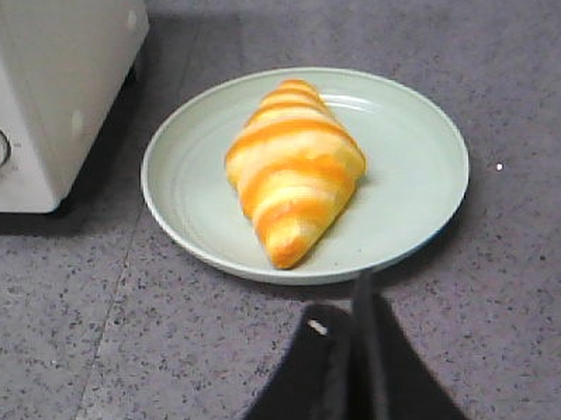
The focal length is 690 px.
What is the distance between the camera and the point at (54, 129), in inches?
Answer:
Estimated at 14.9 in.
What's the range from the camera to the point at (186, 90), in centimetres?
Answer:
It's roughly 52.9 cm from the lens.
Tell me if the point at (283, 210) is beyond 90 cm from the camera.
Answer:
no
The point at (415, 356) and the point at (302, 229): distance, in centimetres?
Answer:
The distance is about 28.3 cm.
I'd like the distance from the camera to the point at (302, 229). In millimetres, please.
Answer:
Looks like 377 mm.
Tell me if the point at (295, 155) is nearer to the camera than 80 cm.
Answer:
yes
